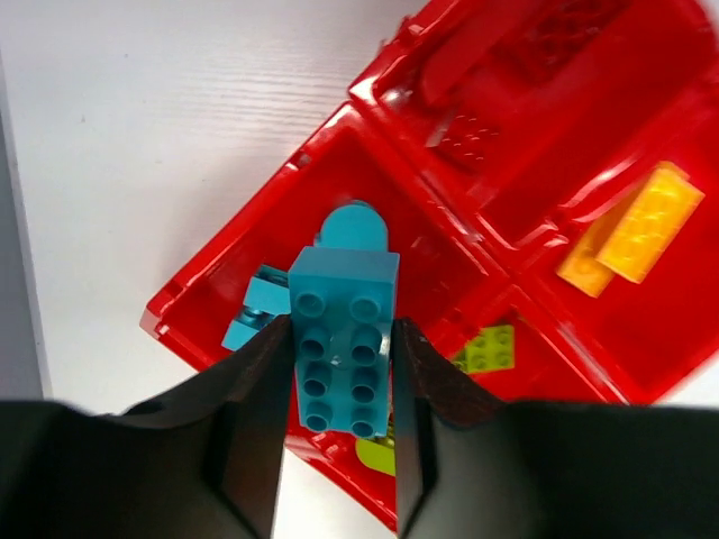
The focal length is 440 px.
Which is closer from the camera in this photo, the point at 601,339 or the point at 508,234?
the point at 508,234

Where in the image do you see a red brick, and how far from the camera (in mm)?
(472, 139), 272 mm

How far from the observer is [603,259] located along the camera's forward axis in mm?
262

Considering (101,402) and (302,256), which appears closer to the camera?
(302,256)

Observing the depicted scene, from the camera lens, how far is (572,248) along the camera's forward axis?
0.933ft

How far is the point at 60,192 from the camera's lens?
10.86 inches

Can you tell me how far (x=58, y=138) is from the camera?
0.268 meters

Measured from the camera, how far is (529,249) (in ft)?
0.704

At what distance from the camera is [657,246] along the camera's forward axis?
0.261 meters

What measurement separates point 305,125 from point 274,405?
0.203 metres

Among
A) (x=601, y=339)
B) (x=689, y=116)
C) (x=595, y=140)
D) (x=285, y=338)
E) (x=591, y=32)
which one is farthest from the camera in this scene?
(x=601, y=339)

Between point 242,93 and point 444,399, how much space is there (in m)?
0.244

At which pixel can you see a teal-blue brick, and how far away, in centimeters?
(343, 343), 14.0 centimeters

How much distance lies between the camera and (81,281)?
29.1 cm

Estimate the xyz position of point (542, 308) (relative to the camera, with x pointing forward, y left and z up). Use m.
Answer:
(0.223, -0.095, -0.016)

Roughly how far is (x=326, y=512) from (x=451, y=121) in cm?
30.4

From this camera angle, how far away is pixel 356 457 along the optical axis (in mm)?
298

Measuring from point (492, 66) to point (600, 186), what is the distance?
10.4 cm

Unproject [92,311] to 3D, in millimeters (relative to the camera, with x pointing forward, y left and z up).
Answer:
(297, 179, -24)
